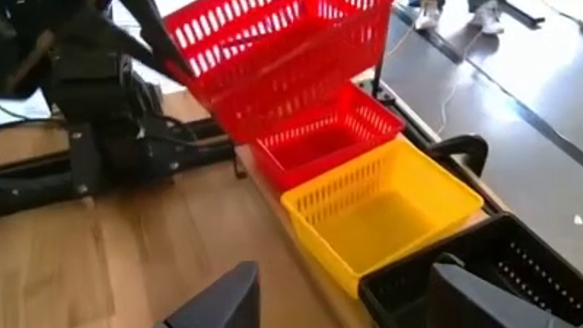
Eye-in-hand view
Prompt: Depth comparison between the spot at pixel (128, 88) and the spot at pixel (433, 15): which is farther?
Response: the spot at pixel (433, 15)

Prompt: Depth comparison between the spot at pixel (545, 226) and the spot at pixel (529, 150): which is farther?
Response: the spot at pixel (529, 150)

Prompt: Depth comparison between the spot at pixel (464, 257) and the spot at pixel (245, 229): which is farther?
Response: the spot at pixel (245, 229)

